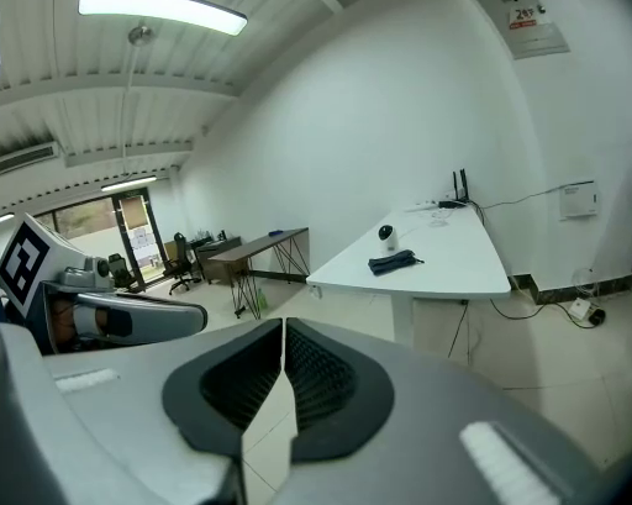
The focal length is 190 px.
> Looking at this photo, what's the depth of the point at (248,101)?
From where the picture was taken, the point at (248,101) is about 1.78 metres away.
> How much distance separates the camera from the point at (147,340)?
In camera coordinates, the point at (147,340) has a depth of 0.09 metres.
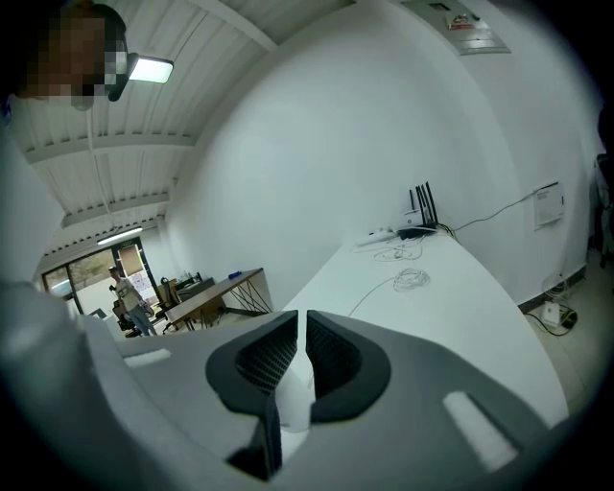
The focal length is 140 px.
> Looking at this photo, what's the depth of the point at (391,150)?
From where the picture was taken, the point at (391,150) is about 0.69 metres away.
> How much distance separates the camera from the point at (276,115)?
In camera coordinates, the point at (276,115) has a depth of 0.93 metres.
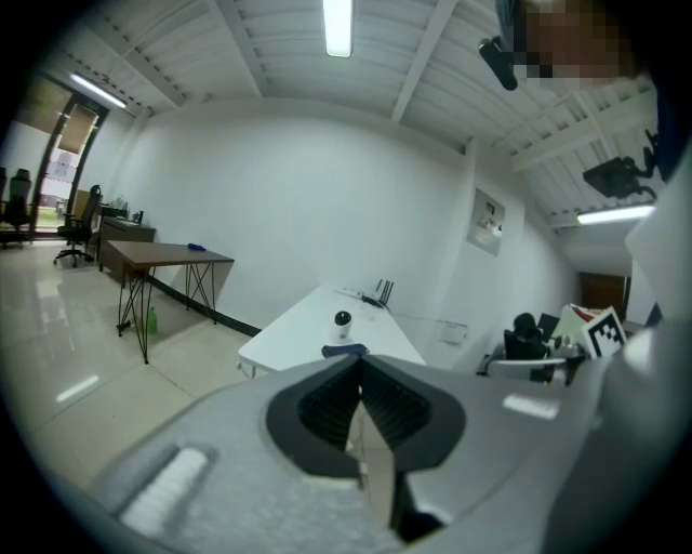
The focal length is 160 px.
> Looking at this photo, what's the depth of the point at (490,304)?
From where the picture was taken, the point at (490,304) is about 1.35 metres away.
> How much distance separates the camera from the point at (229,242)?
In camera coordinates, the point at (229,242) has a depth of 1.36 metres.
